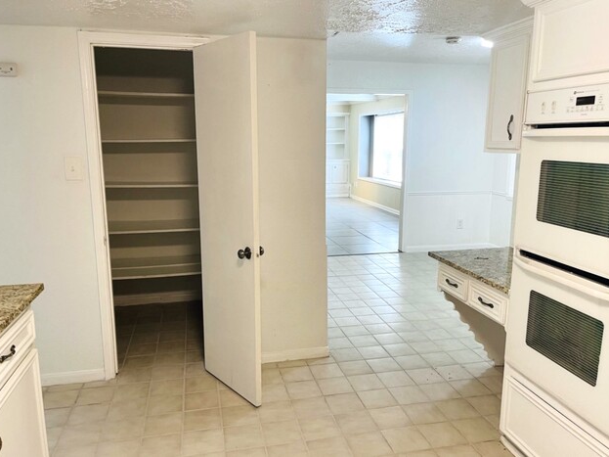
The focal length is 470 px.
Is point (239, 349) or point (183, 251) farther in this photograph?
point (183, 251)

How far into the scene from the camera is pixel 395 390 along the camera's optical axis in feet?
9.08

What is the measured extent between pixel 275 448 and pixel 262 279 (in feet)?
3.53

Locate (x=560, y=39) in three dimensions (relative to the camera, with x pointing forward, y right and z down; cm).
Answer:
(176, 96, -71)

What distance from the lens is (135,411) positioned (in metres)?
2.56

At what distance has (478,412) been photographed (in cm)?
255

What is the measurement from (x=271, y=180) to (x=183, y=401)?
4.51 feet

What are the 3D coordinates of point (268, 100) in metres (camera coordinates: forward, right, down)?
(2.82, -0.22, -0.76)

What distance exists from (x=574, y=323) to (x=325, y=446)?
1.25m

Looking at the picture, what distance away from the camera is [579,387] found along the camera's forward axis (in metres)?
1.73

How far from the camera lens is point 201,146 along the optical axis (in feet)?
8.95

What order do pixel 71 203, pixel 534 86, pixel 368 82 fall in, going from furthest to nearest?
pixel 368 82, pixel 71 203, pixel 534 86

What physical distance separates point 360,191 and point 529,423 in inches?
356

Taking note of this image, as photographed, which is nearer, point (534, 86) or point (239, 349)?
point (534, 86)

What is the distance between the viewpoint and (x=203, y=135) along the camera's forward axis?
2.69 m

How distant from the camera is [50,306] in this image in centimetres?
278

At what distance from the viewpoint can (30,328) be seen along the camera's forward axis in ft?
5.78

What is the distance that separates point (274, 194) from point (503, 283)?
4.63 feet

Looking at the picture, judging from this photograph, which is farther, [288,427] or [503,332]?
[503,332]

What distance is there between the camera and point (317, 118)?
290 cm

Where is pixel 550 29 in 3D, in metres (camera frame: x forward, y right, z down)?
(1.82, 0.95, -0.76)

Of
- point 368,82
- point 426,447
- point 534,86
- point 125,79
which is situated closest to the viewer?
point 534,86

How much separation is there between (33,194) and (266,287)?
1.45 metres
